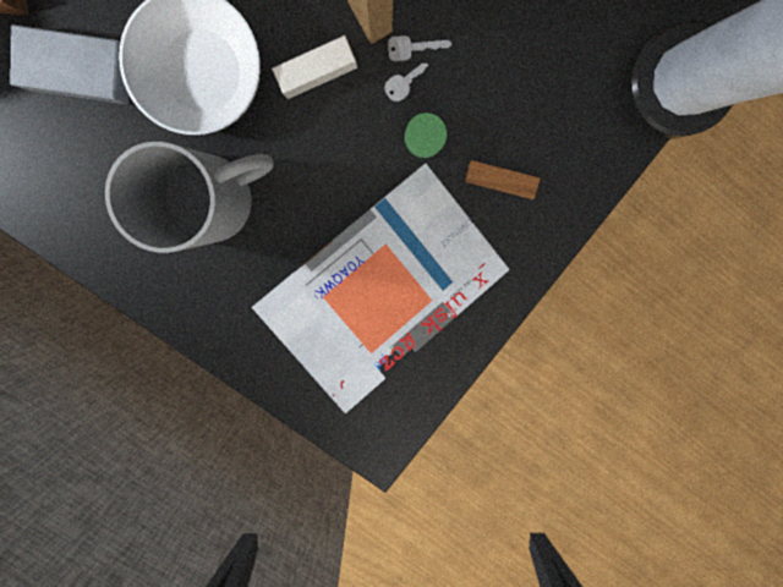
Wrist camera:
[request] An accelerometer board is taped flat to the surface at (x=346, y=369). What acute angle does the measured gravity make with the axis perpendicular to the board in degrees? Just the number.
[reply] 12
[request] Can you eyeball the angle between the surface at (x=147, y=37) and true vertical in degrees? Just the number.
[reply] 43
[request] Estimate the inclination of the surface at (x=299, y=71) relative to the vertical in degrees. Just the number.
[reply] 90
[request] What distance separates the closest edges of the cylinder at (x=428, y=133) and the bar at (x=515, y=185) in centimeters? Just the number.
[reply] 2.8
